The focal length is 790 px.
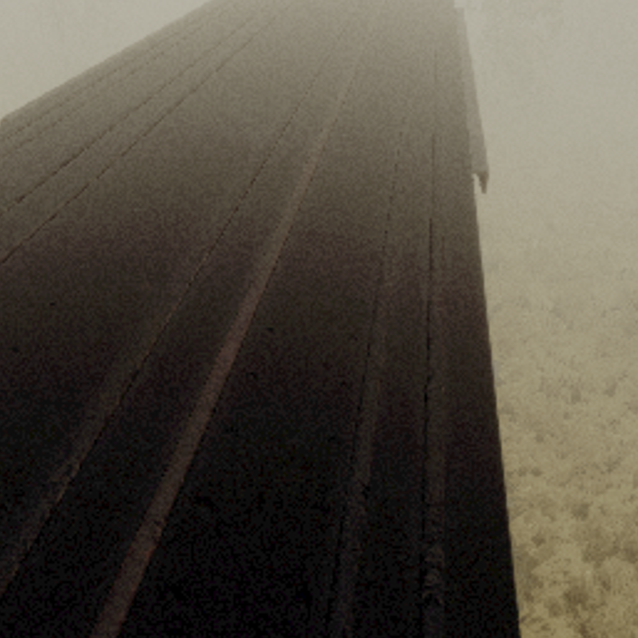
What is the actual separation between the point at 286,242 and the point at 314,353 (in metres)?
0.94

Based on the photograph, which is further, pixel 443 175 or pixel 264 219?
pixel 443 175

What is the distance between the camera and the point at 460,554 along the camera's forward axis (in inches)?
97.8

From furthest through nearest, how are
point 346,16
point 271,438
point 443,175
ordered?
1. point 346,16
2. point 443,175
3. point 271,438

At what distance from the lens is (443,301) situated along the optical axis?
378 cm

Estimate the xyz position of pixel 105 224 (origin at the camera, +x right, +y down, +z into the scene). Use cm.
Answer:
(-104, -46, 374)

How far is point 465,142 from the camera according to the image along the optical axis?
610 centimetres

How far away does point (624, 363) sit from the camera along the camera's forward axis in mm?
13245

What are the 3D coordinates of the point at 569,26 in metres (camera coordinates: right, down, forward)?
(9.31, -11.13, 30.82)

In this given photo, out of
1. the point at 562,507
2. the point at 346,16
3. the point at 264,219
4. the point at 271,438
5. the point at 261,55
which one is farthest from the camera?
the point at 562,507

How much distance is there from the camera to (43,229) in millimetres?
3661

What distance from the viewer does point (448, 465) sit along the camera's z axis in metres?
2.82

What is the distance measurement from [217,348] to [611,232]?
1622 centimetres

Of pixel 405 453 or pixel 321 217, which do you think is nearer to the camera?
pixel 405 453

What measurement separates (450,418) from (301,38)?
6.01 metres

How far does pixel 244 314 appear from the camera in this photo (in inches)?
126

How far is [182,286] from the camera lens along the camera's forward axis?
325 centimetres

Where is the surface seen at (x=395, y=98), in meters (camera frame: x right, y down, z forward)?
(0.63, -1.87, 6.71)

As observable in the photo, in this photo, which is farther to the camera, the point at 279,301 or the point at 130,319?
the point at 279,301

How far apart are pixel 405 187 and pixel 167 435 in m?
2.90

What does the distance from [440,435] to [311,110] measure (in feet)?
11.8

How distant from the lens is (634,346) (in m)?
13.8

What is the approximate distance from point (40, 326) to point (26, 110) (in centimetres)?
379
